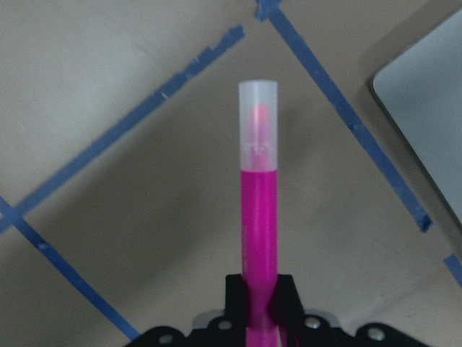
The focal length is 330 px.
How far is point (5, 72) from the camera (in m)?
0.23
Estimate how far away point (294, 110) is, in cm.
23.4
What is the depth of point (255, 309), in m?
0.14
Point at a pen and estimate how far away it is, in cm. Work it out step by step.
Pixel: (257, 94)
Edges: (241, 213), (276, 213)
Span in pixels = 276 - 241 = 35 px
True span: about 1.5 cm
Depth = focal length * true span / span in pixels = 330 * 1.5 / 35 = 14.1 cm
